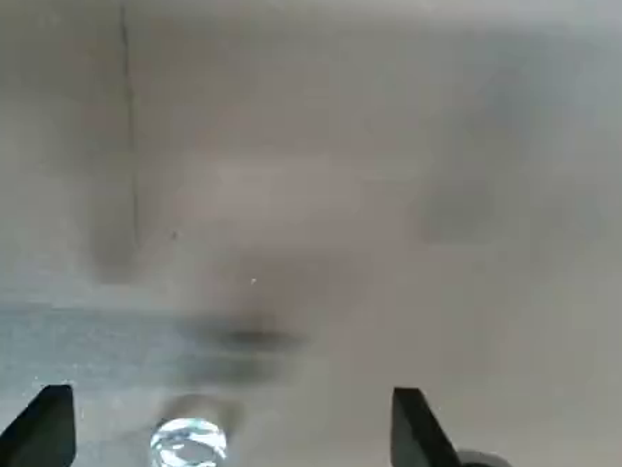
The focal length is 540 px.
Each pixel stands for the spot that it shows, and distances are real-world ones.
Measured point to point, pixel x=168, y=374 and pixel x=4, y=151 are nine centimetres apart.
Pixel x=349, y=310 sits eighteen centimetres from the camera.
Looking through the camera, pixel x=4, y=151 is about thirteen centimetres away.
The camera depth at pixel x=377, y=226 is sixteen centimetres.
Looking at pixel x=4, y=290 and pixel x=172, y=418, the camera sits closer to pixel x=4, y=290.
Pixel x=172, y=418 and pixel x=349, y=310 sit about seven centimetres from each other.
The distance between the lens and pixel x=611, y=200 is seventeen centimetres.
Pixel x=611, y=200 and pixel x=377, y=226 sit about seven centimetres from each other.
